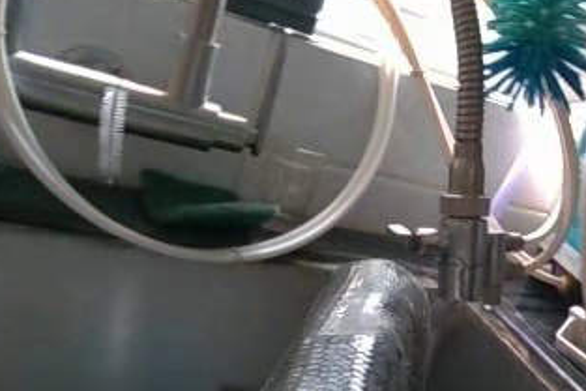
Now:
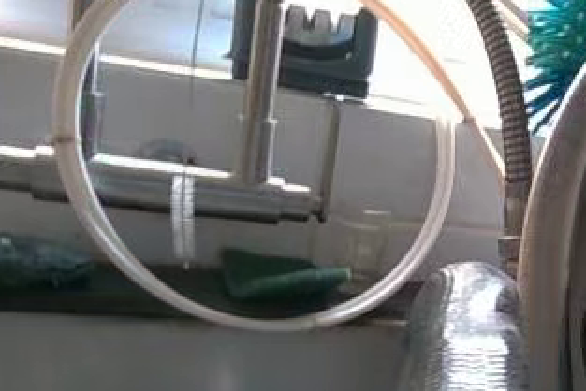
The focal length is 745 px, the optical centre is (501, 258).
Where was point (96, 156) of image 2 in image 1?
[19, 52]
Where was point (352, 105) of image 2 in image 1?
[299, 40]
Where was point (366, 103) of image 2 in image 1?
[311, 40]
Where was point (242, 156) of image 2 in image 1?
[179, 76]
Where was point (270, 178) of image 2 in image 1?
[206, 103]
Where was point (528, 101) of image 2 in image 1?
[486, 64]
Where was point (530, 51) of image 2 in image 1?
[492, 15]
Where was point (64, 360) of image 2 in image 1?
out of view
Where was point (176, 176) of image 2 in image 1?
[109, 88]
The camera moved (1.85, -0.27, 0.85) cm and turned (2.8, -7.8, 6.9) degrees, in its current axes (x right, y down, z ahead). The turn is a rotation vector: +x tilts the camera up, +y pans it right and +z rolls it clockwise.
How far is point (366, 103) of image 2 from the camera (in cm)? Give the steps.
Same point in image 1: (311, 40)
Lens distortion: small
With the camera's turn undone = (311, 40) rotated by (-2.8, 7.8, -6.9) degrees = (396, 102)
Disparity in x = 396 - 366 = 30 px
Pixels from centre = 396 - 501 = -105 px
Depth = (focal length * move right - pixels from centre * move ahead) / disparity = (745 * 1.85 - (-105) * 0.85) / 30 = (1378.25 - (-89.25)) / 30 = 1467.5 / 30 = 48.9 cm
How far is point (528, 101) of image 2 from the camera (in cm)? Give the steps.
Same point in image 1: (486, 64)
Lens distortion: small
With the camera's turn undone = (486, 64) rotated by (-2.8, 7.8, -6.9) degrees = (566, 99)
Disparity in x = 566 - 528 = 38 px
Pixels from centre = 566 - 501 = 65 px
Depth = (focal length * move right - pixels from centre * move ahead) / disparity = (745 * 1.85 - 65 * 0.85) / 38 = (1378.25 - 55.25) / 38 = 1323 / 38 = 34.8 cm
